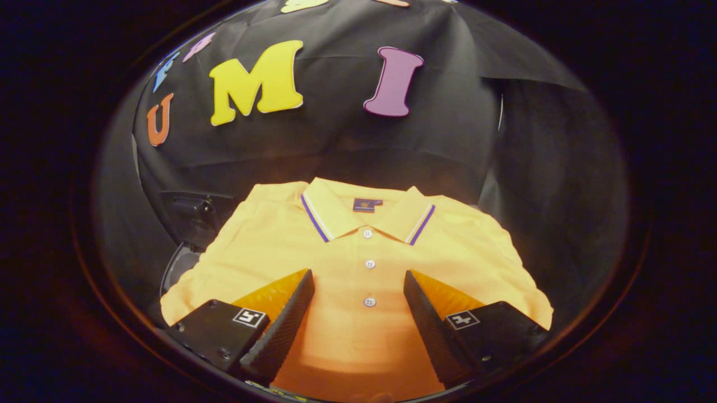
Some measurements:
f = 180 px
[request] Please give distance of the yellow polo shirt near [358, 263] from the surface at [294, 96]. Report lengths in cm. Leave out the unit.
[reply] 53.8
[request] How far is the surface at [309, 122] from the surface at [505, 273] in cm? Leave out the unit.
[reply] 60.2
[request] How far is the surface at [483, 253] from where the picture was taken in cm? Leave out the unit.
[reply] 15.2
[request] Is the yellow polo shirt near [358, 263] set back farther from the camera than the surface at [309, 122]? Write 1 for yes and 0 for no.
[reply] 0
